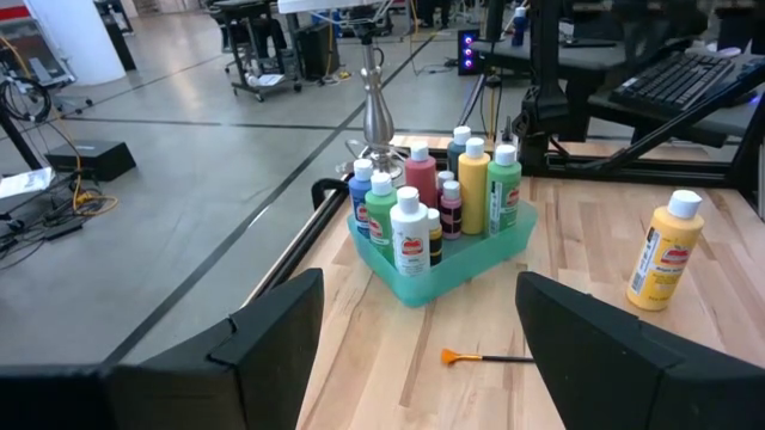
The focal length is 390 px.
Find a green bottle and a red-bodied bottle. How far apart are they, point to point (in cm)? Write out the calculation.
Green bottle: pixel (503, 178), depth: about 52.0 cm
Red-bodied bottle: pixel (421, 163), depth: about 56.1 cm
Difference across the image: about 11.0 cm
Depth difference = 56.1 - 52.0 = 4.1 cm
Total distance = sqrt(difference across the image^2 + depth difference^2) = sqrt(11.0^2 + 4.1^2) = 11.7 cm
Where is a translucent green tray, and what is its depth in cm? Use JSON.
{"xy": [473, 252], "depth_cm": 49.4}
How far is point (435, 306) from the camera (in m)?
0.482
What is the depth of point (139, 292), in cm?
170.6
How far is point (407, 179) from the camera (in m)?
0.571
